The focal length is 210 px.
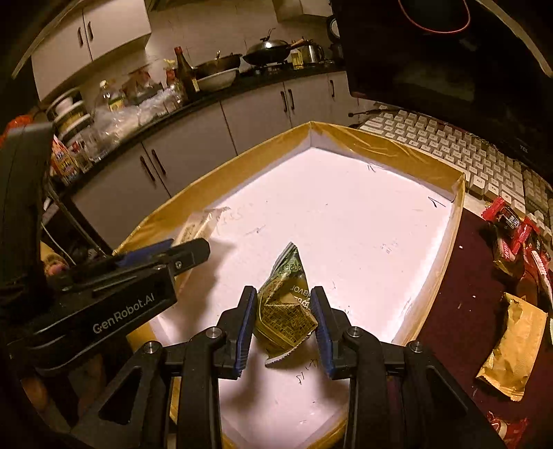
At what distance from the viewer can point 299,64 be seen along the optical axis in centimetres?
126.6

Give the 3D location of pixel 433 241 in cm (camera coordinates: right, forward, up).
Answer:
(14.4, 16.5, -0.4)

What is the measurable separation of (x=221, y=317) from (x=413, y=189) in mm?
241

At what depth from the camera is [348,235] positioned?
7.36 inches

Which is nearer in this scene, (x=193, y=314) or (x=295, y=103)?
(x=193, y=314)

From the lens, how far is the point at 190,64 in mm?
924

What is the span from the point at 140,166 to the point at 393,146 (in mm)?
869

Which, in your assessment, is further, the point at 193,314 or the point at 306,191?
the point at 306,191

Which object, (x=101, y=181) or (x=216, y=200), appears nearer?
(x=216, y=200)

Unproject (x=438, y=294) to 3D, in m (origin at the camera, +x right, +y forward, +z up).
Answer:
(0.127, 0.134, -0.046)

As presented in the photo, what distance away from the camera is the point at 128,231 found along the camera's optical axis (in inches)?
30.37

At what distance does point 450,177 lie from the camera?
0.179 meters

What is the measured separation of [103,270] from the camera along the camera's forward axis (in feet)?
0.380

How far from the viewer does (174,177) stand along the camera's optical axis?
82.3cm

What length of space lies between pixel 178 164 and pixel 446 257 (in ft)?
3.113

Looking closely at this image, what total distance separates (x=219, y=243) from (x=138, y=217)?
0.813 metres

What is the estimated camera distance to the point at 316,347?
0.419 feet

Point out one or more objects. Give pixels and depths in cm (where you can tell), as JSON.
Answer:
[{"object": "crumpled green snack packet", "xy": [289, 307], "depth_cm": 10.5}, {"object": "keyboard", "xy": [466, 155]}, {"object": "gold packet", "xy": [515, 348]}, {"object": "dark red cloth", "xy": [464, 283]}]
